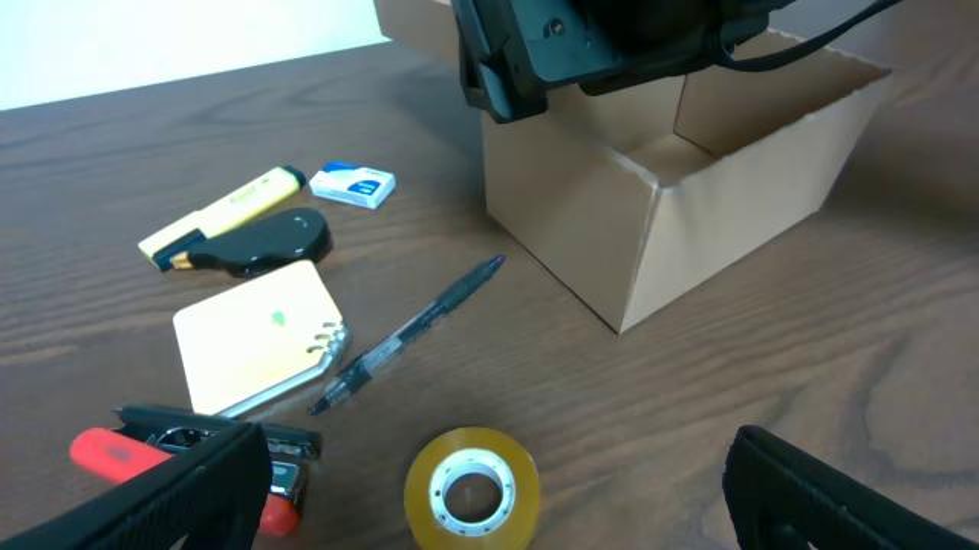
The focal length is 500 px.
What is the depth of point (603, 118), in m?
0.364
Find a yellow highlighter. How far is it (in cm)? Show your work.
Location: (211, 220)
Edge pixels: (149, 258), (295, 169)
Size in pixels = √((295 − 149)² + (258 − 169)²) = 171 px
Physical size ≈ 11.3 cm
Distance = focal length × physical size ÷ size in pixels = 500 × 11.3 ÷ 171 = 33.0 cm
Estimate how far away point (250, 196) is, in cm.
34.8
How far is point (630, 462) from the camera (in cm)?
22.7
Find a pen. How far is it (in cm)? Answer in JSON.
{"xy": [355, 375], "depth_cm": 25.3}
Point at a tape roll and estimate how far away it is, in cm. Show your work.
Location: (467, 451)
Edge pixels: (406, 488), (539, 488)
Size in pixels = 539 − 406 = 133 px
Physical size ≈ 5.4 cm
Distance = focal length × physical size ÷ size in pixels = 500 × 5.4 ÷ 133 = 20.3 cm
